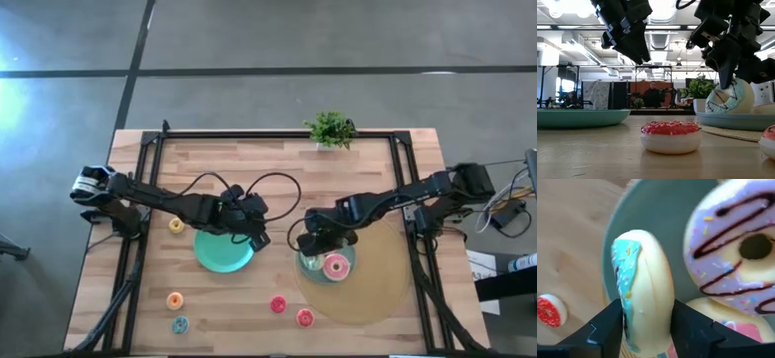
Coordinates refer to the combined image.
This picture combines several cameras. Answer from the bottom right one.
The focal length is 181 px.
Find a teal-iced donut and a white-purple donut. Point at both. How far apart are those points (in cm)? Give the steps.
Teal-iced donut: at (641, 284), depth ~ 8.9 cm
White-purple donut: at (754, 245), depth ~ 10.6 cm
Gap in the image plane ~ 7.2 cm
Depth gap = 10.6 - 8.9 = 1.7 cm
Total distance = sqrt(gap in the image plane**2 + depth gap**2) = sqrt(7.2**2 + 1.7**2) = 7.4 cm
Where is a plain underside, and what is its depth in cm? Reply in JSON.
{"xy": [663, 295], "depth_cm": 9.0}
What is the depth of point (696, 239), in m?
0.105
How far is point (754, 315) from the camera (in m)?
0.113
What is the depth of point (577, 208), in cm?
16.8
